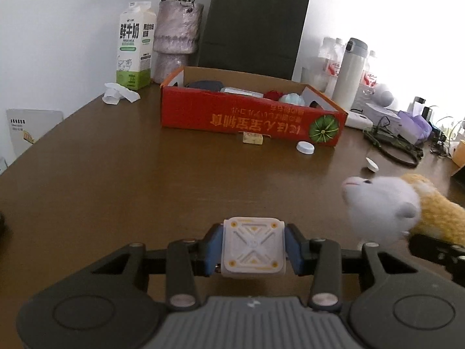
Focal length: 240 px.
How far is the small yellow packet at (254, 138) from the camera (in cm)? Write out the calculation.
Real size: about 3.3 cm
Edges: (242, 137), (262, 139)
Size in pixels = sqrt((262 - 242)^2 + (139 - 137)^2) = 20 px
Depth = focal length * real size / size in pixels = 240 * 3.3 / 20 = 39.6 cm
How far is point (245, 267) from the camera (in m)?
0.125
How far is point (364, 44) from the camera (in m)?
0.546
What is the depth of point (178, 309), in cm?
5.5
